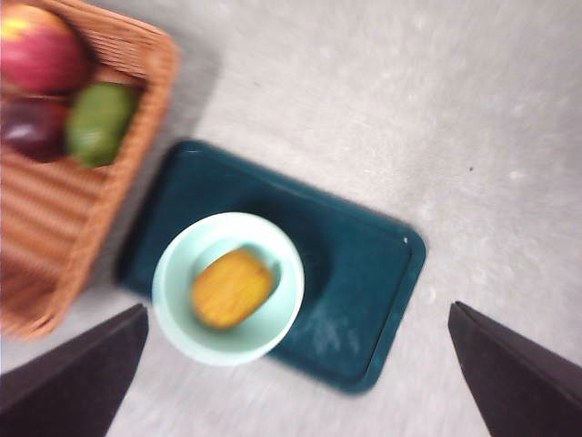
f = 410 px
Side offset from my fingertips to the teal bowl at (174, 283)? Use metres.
Left: 0.106 m.
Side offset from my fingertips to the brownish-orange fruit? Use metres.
Left: 0.056 m.
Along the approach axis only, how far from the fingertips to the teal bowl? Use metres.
0.200 m.
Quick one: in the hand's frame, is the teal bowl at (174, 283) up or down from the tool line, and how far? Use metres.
Down: 0.106 m.
